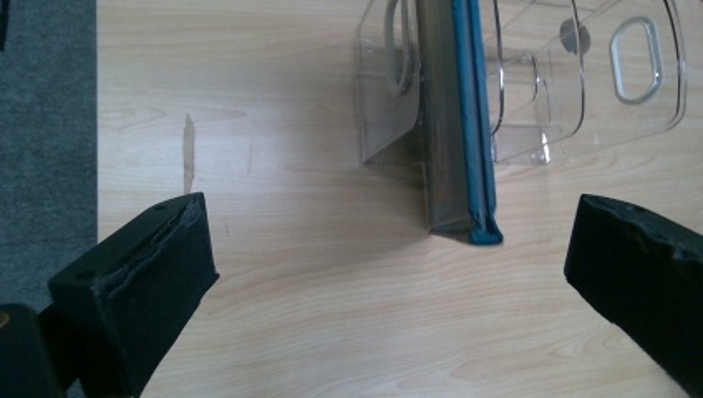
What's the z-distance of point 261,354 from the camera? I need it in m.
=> 0.329 m.
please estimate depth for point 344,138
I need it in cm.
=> 37.1 cm.
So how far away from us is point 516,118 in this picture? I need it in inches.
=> 16.9 in.
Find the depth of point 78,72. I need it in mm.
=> 894 mm.
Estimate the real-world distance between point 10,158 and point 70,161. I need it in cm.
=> 12.2 cm.
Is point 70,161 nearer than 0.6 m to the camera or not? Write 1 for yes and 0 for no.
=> 0
